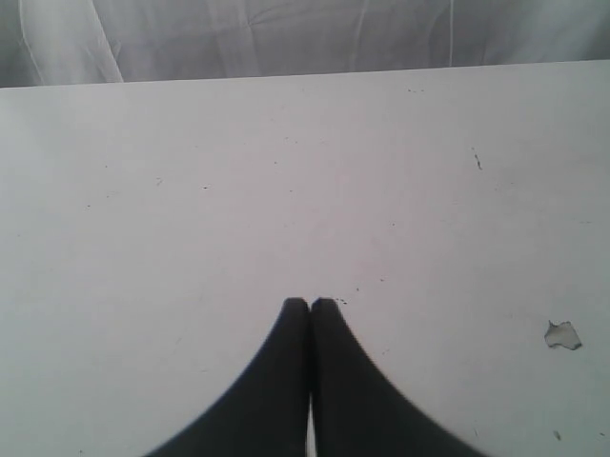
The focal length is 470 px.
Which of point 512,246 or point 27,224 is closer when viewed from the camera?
point 512,246

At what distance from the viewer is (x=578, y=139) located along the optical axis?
48.6 cm

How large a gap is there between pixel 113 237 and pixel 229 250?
4.29 inches

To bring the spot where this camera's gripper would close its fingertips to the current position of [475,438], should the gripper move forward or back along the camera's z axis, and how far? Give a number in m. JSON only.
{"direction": "forward", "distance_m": 0.131}

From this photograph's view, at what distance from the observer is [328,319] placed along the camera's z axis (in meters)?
0.105

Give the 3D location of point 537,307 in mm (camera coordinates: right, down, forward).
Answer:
(156, 67, 317)

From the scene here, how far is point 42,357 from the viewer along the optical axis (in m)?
0.314

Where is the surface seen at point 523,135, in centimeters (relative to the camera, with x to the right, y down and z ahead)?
(23.3, -7.6, 50.0)

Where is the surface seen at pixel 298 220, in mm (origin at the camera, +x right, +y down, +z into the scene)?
(-4, 12, 412)

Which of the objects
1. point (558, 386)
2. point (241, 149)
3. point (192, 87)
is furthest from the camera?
point (192, 87)

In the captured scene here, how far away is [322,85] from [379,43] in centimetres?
15.0

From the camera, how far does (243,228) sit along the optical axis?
408 millimetres

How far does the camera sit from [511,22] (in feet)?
2.322

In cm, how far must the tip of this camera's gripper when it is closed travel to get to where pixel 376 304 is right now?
21.8

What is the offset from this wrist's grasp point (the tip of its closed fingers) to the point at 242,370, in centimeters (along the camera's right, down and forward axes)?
(-4.0, 7.0, 17.5)

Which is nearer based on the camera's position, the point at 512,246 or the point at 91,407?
the point at 91,407

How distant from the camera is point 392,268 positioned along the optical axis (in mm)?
356

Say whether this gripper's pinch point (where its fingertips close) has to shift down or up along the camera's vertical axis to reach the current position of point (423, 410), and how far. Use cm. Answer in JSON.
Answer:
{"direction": "down", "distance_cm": 8.2}

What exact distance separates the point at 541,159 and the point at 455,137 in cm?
8.8

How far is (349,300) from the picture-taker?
13.13 inches

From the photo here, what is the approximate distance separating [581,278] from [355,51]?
52.4 cm

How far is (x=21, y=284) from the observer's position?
1.227ft

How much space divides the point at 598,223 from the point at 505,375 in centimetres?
17.7

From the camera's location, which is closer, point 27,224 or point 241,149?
point 27,224

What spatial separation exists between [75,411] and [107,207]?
0.219m

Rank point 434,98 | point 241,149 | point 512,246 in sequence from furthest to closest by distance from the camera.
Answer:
point 434,98 → point 241,149 → point 512,246

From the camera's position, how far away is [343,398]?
7.4 cm
